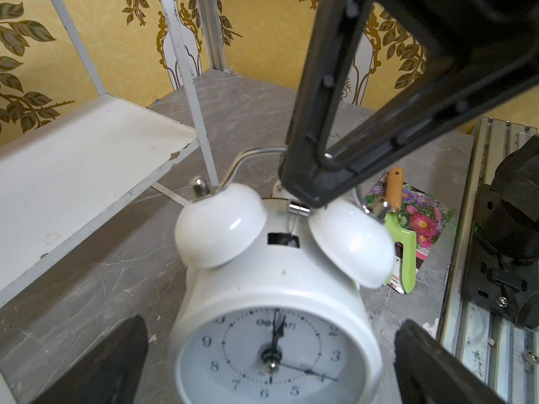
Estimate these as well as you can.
To point straight at the white twin-bell alarm clock, the robot's hand shifts in its camera picture down.
I need to move sideways to line up with the white twin-bell alarm clock, and the move is 10mm to the left.
